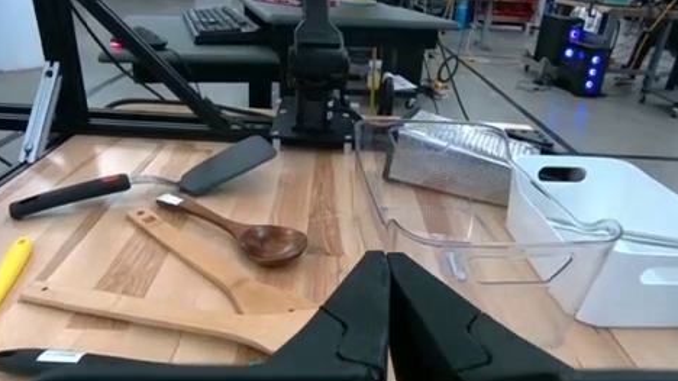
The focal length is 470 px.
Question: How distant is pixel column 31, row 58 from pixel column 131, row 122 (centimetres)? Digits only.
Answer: 380.5

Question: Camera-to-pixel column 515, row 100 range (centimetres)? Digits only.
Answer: 421.6

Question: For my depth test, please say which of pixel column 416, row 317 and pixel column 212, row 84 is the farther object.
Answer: pixel column 212, row 84

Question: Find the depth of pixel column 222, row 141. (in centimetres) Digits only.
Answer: 72.5

